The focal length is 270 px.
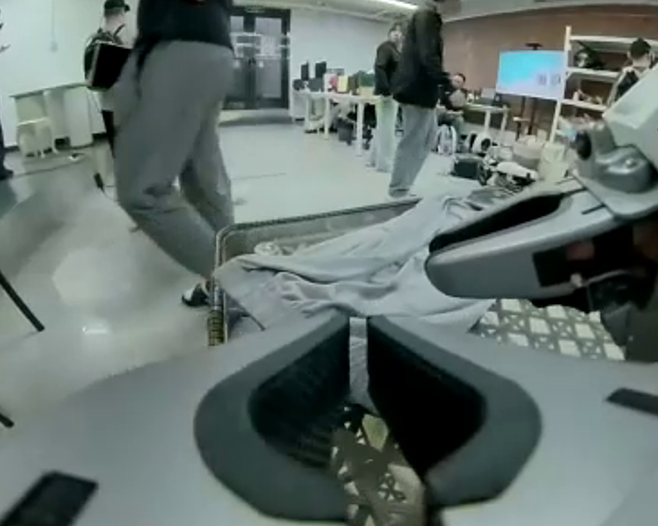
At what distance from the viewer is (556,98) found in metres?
2.539

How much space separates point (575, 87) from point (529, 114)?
34.19 inches

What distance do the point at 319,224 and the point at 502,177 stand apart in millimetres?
2680

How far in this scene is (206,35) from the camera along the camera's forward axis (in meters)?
0.516

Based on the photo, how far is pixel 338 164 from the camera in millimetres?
2874

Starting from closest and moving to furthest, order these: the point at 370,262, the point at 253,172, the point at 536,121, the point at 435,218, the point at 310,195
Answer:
the point at 370,262, the point at 435,218, the point at 310,195, the point at 253,172, the point at 536,121

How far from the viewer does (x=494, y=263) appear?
0.123m

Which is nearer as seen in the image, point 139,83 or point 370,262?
point 370,262

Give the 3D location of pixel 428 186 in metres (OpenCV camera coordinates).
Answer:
(0.936, -0.693, 2.375)

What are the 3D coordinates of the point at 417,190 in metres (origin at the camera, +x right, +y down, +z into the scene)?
(0.799, -0.636, 2.302)

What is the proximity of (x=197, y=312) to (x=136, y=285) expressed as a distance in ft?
1.279

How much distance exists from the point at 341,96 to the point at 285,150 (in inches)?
41.13

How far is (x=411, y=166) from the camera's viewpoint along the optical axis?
184.0 centimetres

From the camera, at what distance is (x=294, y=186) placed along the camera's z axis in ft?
7.533

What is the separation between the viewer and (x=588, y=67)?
1.872 meters

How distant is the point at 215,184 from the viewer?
0.917m

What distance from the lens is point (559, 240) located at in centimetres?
10.1

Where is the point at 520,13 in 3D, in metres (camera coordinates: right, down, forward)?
(3.200, -3.917, 2.589)

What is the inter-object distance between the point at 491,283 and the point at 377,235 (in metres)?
0.250

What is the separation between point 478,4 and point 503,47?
108.4cm

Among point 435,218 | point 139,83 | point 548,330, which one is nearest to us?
point 548,330

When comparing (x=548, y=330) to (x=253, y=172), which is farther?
(x=253, y=172)
